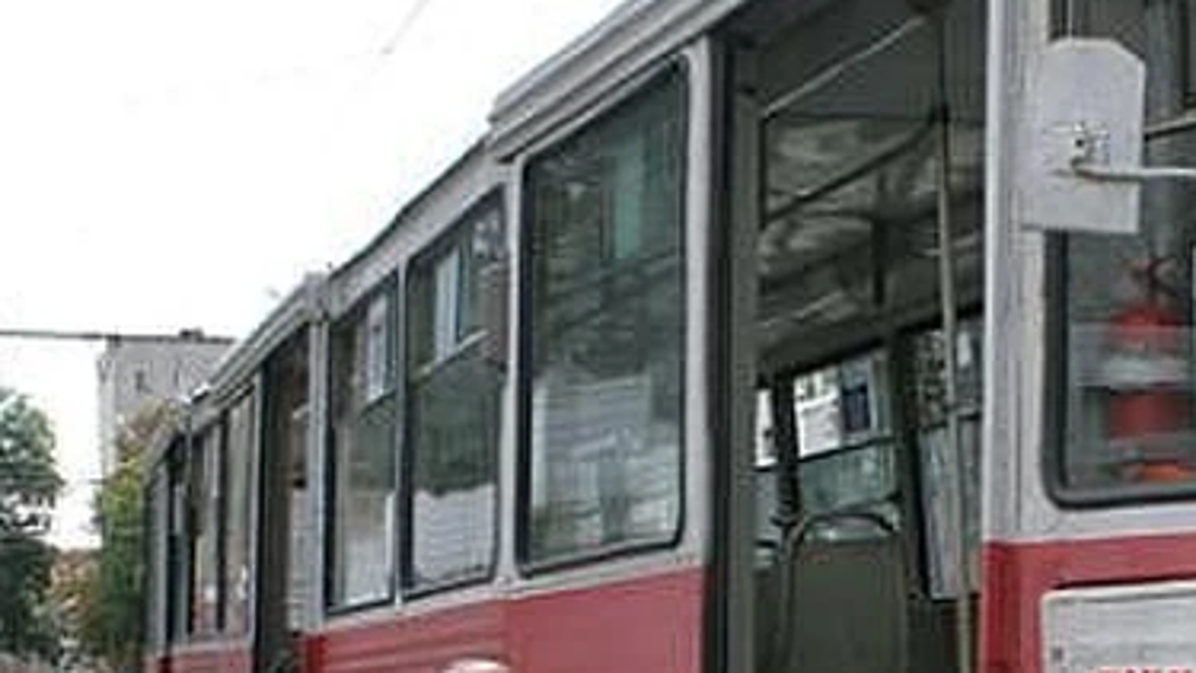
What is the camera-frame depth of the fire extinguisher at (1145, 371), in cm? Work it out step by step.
Edge pixels: (1149, 259), (1147, 485)
Actual span parallel to the image plane ≈ 38.9 cm
Span in pixels = sqrt((1149 - 1147)^2 + (485 - 259)^2) = 226 px
Focal length ≈ 2620 px
Depth = focal length * actual span / span in pixels = 2620 * 38.9 / 226 = 451.0 cm
